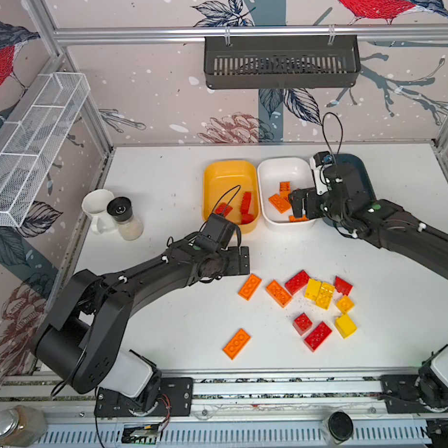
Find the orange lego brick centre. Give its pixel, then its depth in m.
(274, 289), 0.898 m
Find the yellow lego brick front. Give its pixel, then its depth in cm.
(345, 326), 82.7 cm
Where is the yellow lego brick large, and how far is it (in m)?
(322, 293), 0.885 m
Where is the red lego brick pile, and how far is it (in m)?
(294, 284), 0.892 m
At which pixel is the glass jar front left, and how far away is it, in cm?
(21, 426), 64.6 cm
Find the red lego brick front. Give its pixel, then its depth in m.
(316, 338), 0.816 m
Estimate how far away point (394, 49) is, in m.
1.005
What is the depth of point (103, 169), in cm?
123.0
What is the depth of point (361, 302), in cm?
88.7
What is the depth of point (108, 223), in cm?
97.1
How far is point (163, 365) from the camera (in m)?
0.811
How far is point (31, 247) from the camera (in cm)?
88.1
